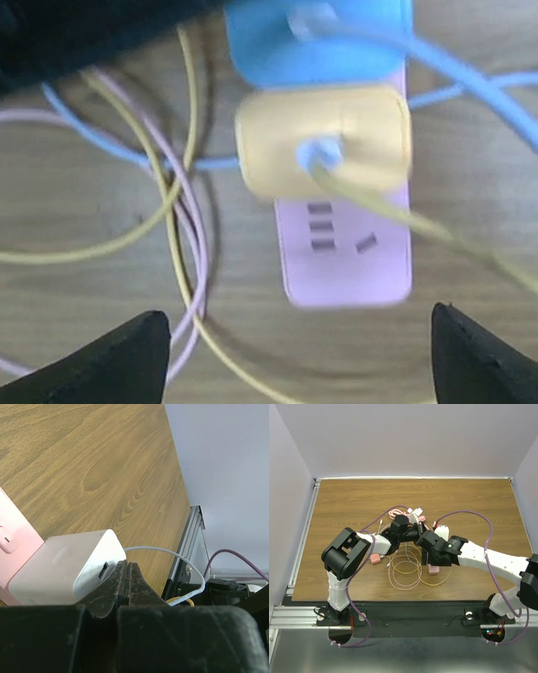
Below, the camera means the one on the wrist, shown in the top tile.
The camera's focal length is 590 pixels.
Question: Which one is farther, camera-wise: the yellow plug near [324, 140] or the long pink power strip near [344, 251]?
Answer: The long pink power strip

Question: How far back from the blue plug near [317, 32] is the spot at [265, 333] along the optical axis? Roughly is fine.
Answer: 110 millimetres

Question: In this picture, how far from the camera is the spot at [483, 358]? Roughly is fine.
Answer: 101 millimetres

